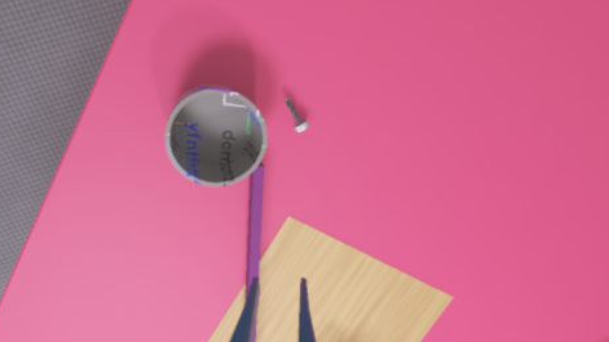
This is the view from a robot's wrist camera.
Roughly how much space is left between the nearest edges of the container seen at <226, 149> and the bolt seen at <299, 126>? 3.0 centimetres
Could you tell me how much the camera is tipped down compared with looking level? 65°
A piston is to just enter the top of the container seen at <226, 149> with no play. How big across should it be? 7.6 centimetres
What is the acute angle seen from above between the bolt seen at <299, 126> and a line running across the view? 61°
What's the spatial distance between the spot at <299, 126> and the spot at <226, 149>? 7.2 centimetres
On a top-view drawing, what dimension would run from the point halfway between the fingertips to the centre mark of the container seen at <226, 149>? 0.7 centimetres
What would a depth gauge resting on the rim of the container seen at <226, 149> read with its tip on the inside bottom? 4.3 centimetres
